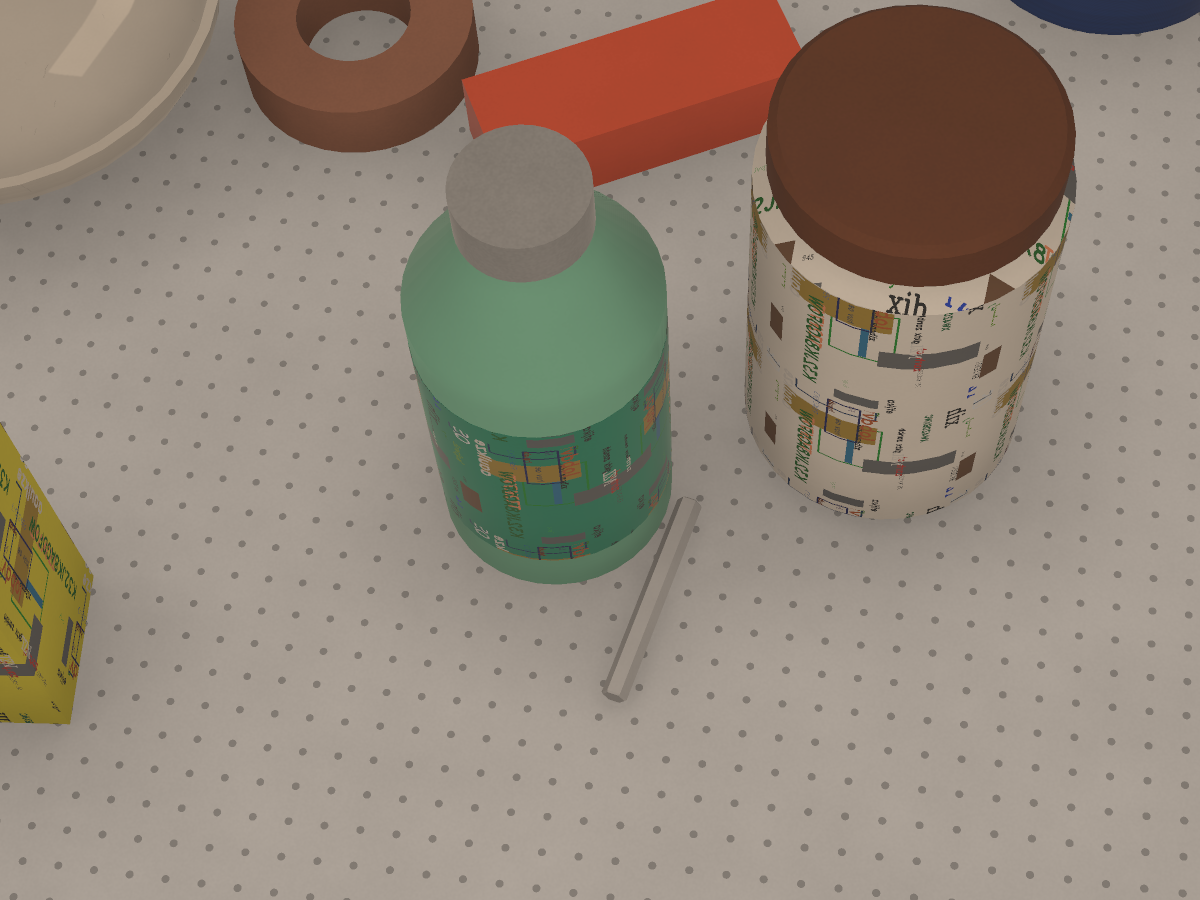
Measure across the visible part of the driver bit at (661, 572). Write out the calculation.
Actual size ≈ 5.7 cm
Edge pixels: (612, 700), (691, 498)
Apparent size = sqrt((691 - 612)^2 + (700 - 498)^2) = 217 px
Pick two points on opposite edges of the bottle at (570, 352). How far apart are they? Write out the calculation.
Actual size ≈ 5.7 cm
Edge pixels: (412, 359), (668, 349)
Apparent size = sqrt((668 - 412)^2 + (359 - 349)^2) = 256 px
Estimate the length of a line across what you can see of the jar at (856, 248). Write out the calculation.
Actual size ≈ 6.8 cm
Edge pixels: (750, 220), (1048, 301)
Apparent size = sqrt((1048 - 750)^2 + (301 - 220)^2) = 309 px
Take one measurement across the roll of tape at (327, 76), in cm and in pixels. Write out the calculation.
Actual size ≈ 6.2 cm
Edge pixels: (247, 76), (471, 76)
Apparent size = 471 - 247 = 224 px
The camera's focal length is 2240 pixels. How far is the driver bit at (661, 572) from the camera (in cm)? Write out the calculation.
Distance = focal length * actual size / apparent size = 2240 * 5.7 / 217 = 58.8 cm
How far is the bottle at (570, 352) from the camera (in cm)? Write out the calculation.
Distance = focal length * actual size / apparent size = 2240 * 5.7 / 256 = 49.9 cm
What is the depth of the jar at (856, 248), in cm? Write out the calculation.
Distance = focal length * actual size / apparent size = 2240 * 6.8 / 309 = 49.3 cm
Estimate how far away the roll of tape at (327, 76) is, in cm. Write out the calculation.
Distance = focal length * actual size / apparent size = 2240 * 6.2 / 224 = 62.0 cm
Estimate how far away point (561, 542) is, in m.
0.539
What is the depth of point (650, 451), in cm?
52.5
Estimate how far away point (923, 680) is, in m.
0.546
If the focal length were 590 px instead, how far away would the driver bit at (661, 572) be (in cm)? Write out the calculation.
Distance = focal length * actual size / apparent size = 590 * 5.7 / 217 = 15.5 cm
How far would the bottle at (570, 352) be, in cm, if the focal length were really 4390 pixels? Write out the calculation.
Distance = focal length * actual size / apparent size = 4390 * 5.7 / 256 = 97.7 cm
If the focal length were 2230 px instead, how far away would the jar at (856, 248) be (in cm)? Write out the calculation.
Distance = focal length * actual size / apparent size = 2230 * 6.8 / 309 = 49.1 cm
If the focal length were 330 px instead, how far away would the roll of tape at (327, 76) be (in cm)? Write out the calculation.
Distance = focal length * actual size / apparent size = 330 * 6.2 / 224 = 9.1 cm
